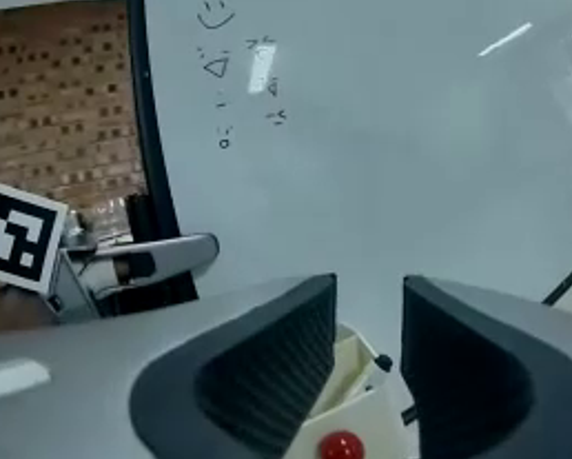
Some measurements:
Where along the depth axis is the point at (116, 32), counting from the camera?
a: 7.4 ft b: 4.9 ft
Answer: b
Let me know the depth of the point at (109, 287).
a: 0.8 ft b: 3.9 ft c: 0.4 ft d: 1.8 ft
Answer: a
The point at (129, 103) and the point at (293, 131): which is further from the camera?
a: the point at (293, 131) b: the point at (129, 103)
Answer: b
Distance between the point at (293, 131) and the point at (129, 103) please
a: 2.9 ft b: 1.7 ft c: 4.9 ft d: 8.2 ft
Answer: c
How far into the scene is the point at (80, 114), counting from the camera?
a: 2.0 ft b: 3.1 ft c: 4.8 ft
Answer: c
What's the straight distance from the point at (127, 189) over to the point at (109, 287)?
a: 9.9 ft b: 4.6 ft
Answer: b
